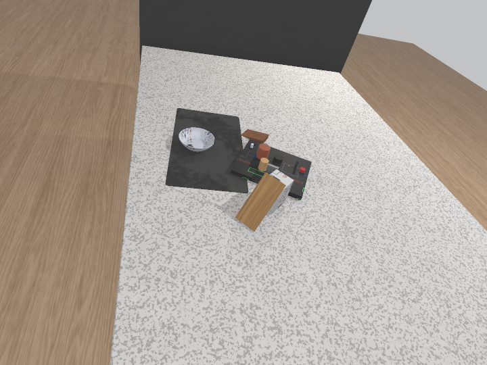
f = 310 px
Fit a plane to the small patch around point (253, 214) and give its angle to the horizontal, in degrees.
46
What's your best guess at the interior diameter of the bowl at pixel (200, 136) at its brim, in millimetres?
100
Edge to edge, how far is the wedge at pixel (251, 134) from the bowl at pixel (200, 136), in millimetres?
118
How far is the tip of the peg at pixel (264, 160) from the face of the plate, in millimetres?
31
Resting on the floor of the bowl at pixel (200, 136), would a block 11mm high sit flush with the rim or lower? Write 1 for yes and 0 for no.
1
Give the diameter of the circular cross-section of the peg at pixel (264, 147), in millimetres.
35
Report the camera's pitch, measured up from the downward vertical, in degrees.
49
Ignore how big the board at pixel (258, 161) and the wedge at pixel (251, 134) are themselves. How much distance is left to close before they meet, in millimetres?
12
